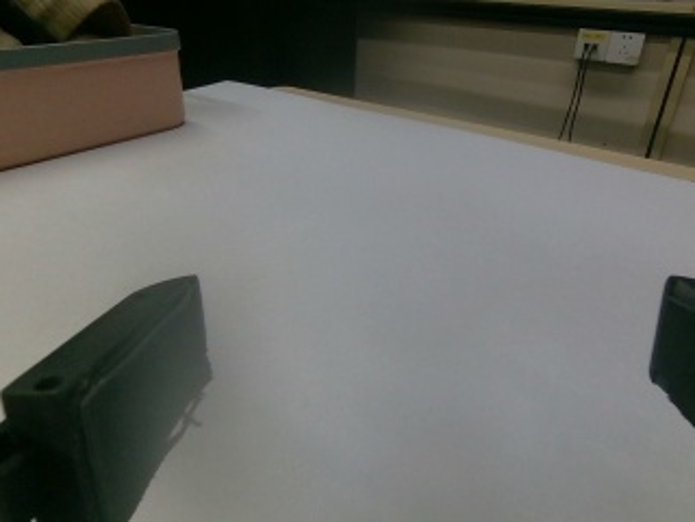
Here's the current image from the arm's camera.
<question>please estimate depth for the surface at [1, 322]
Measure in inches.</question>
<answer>Approx. 9.2 in</answer>
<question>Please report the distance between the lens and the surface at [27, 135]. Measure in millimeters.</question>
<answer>Approx. 405 mm</answer>
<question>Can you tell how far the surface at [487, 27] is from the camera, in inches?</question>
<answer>Approx. 55.0 in</answer>
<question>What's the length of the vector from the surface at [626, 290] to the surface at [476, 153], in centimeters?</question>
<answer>Approx. 21.9 cm</answer>
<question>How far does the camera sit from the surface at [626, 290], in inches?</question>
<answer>Approx. 9.5 in</answer>
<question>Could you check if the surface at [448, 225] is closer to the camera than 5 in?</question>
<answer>Nope</answer>
